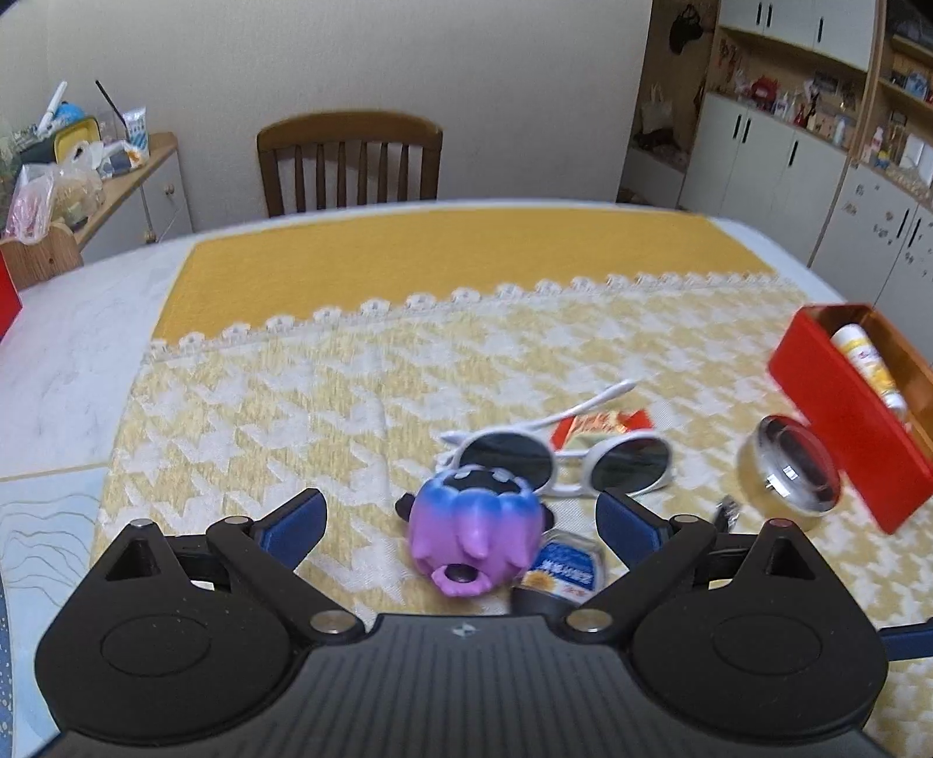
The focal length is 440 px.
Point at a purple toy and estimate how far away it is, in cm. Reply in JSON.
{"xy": [477, 522], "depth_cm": 14.9}
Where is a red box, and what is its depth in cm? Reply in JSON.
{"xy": [817, 377], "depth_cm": 24.5}
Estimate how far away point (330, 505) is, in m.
0.197
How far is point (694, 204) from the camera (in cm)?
221.6
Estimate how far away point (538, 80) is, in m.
0.948
